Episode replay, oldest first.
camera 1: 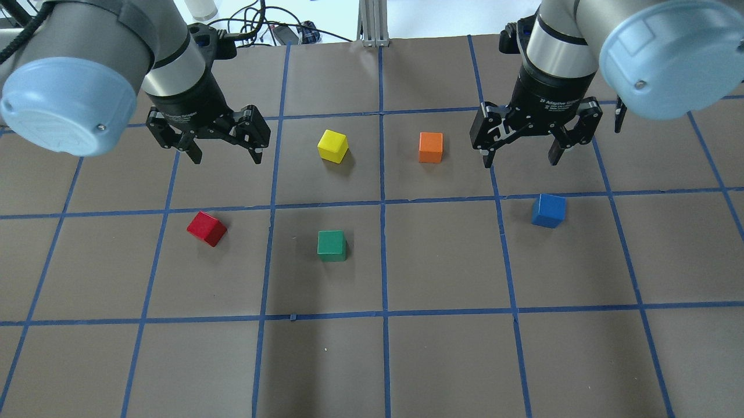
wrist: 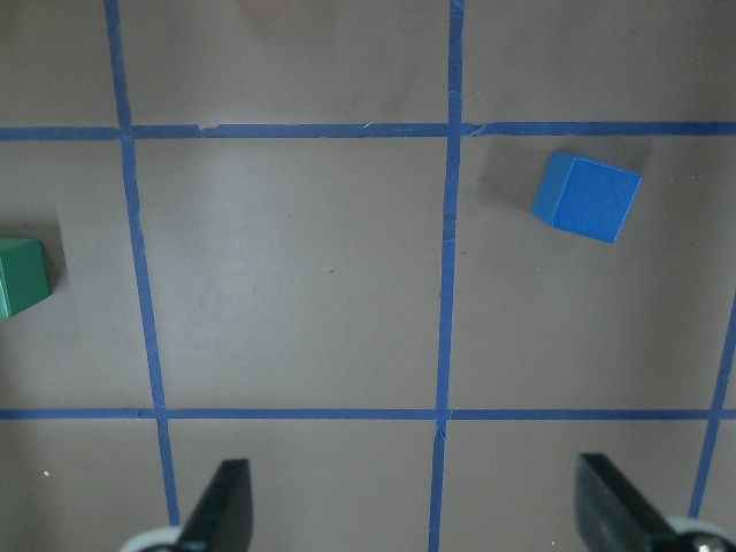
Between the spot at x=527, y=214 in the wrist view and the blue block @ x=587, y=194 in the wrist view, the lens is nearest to the blue block @ x=587, y=194 in the wrist view.
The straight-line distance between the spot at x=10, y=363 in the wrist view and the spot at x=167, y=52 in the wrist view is 29.6 cm.
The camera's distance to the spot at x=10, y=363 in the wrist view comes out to 45.6 cm.
